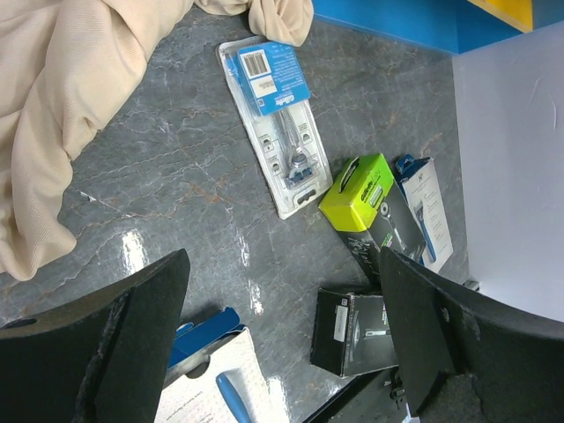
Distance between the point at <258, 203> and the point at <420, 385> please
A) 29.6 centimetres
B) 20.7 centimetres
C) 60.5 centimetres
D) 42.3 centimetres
A) 29.6 centimetres
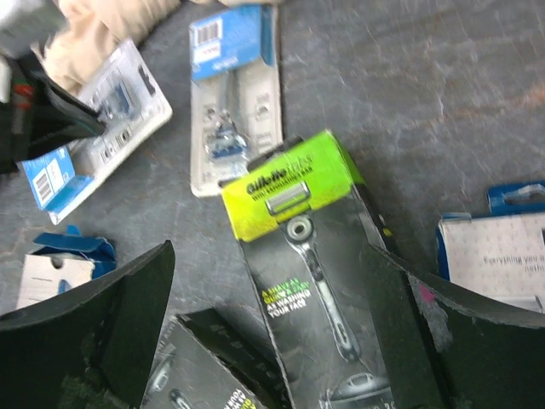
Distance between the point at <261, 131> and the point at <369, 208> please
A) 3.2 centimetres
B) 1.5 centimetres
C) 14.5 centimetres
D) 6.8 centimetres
C) 14.5 centimetres
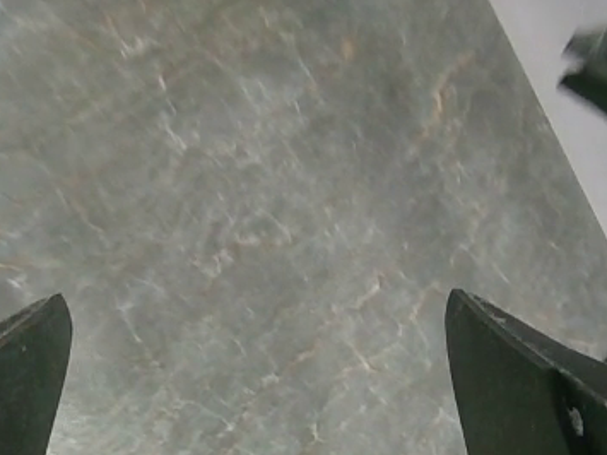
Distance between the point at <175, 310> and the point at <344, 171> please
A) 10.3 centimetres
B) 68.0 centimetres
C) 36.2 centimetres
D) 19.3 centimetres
D) 19.3 centimetres
